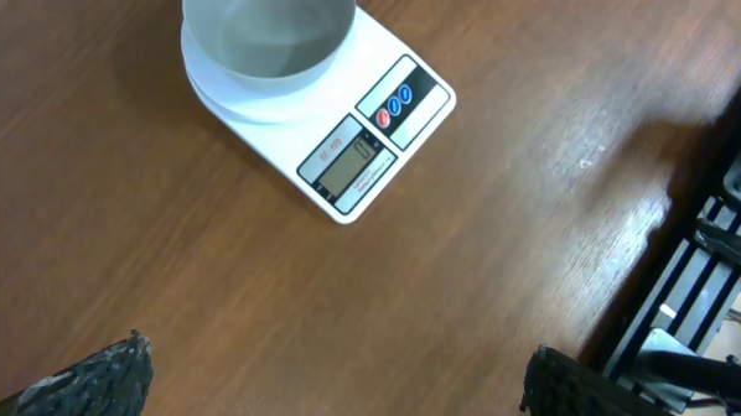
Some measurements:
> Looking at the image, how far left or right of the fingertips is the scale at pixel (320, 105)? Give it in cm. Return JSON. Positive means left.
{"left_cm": 2.0}
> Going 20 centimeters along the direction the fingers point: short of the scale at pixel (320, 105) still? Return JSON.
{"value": true}
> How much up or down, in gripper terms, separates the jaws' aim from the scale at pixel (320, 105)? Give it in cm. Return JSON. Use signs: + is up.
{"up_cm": 1.5}
